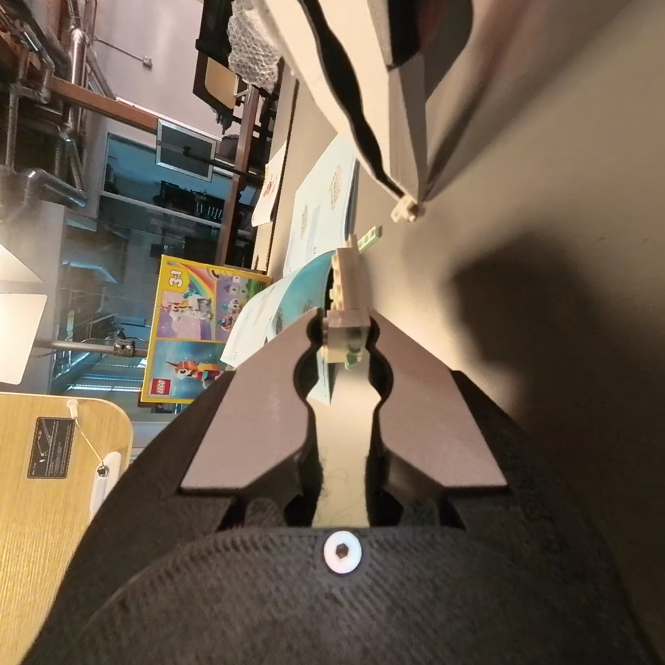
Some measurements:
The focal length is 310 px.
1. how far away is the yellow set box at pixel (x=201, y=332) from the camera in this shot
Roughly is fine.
17 in
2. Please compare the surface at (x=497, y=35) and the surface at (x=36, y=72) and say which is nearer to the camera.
the surface at (x=497, y=35)
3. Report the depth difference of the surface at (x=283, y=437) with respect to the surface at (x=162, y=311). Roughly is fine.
-13 in
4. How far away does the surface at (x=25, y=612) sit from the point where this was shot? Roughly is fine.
14 in
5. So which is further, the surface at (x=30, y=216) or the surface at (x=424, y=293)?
the surface at (x=30, y=216)
